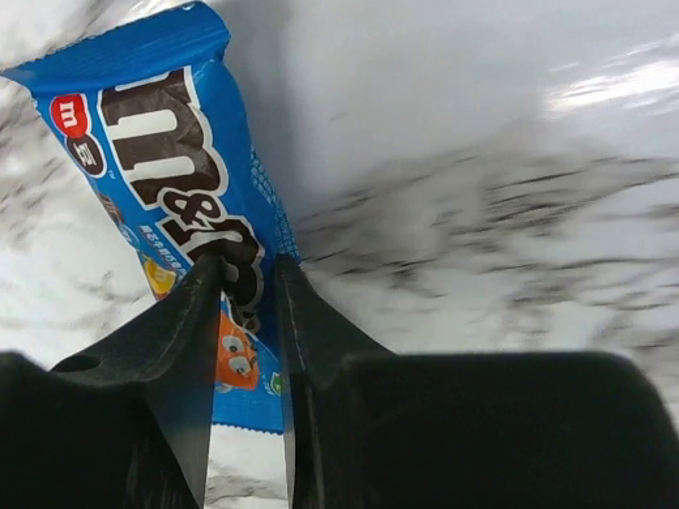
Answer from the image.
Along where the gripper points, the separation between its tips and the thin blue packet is 0.6 inches.
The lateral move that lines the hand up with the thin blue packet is 0.9 inches to the left.
